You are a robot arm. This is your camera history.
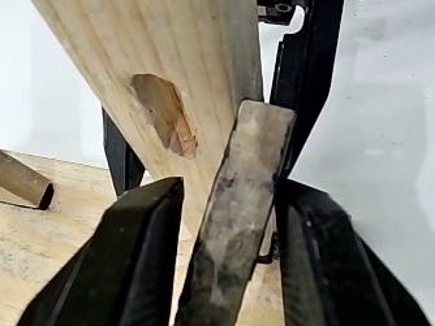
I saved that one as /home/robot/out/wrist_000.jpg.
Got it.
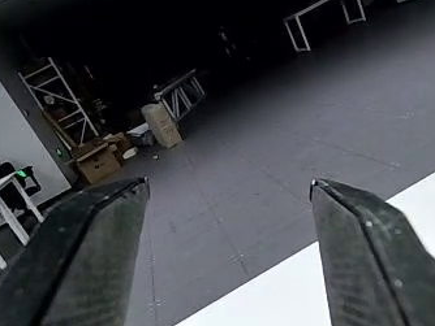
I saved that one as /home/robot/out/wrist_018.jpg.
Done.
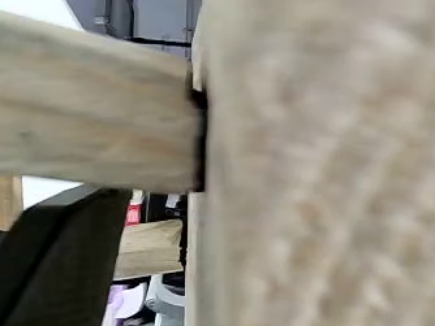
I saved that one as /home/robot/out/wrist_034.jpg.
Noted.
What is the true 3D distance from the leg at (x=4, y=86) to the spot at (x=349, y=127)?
About 4.1 cm apart.
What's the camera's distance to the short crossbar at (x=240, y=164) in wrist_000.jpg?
About 9.0 cm.
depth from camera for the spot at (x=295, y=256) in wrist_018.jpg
Somewhere near 53.1 cm.
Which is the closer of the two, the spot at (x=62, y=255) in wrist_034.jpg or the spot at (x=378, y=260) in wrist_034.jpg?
The spot at (x=378, y=260) in wrist_034.jpg.
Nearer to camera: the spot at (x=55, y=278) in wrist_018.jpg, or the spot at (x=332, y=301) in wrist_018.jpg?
Going with the spot at (x=55, y=278) in wrist_018.jpg.
